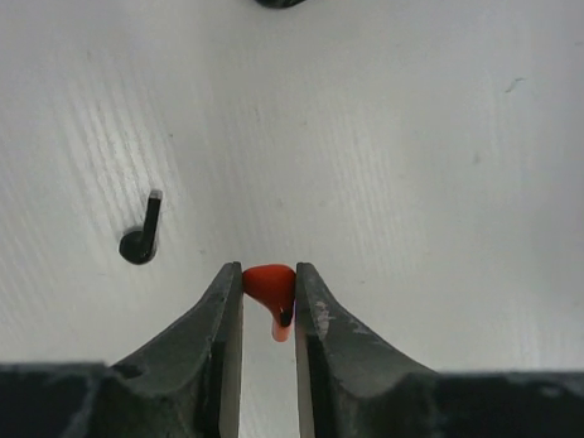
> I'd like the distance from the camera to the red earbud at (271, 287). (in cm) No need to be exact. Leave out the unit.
14
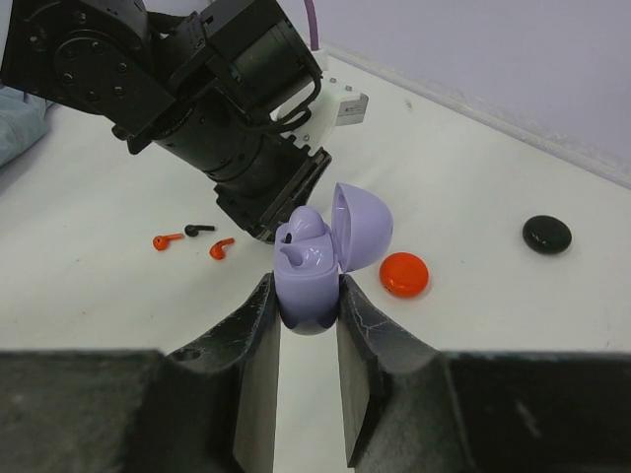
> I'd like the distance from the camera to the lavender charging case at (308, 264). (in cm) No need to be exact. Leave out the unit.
12
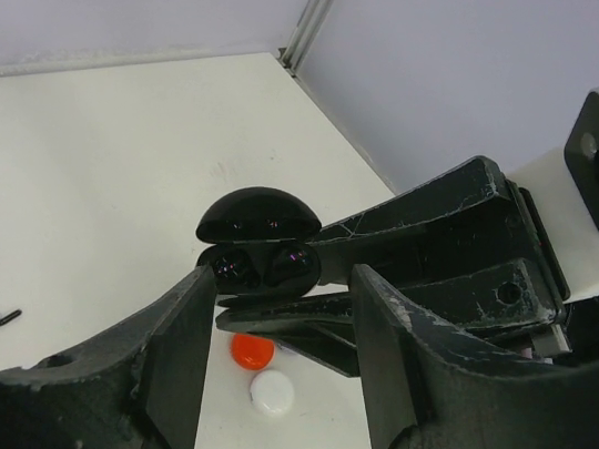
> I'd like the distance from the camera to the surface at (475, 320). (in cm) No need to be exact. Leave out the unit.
16
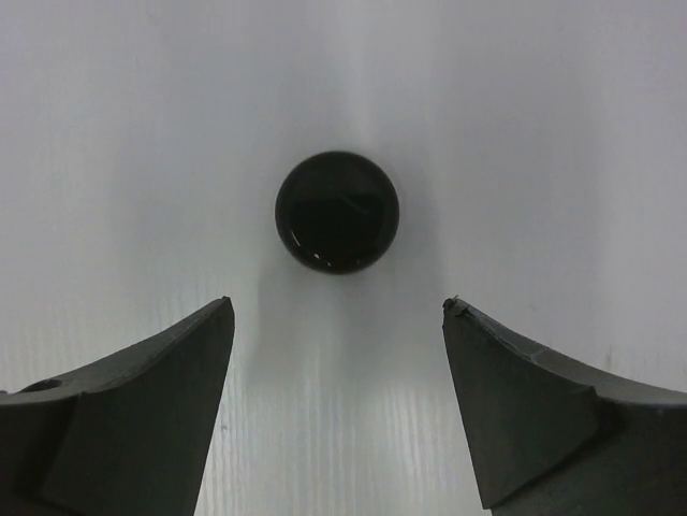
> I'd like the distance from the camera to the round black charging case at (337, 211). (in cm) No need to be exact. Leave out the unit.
17
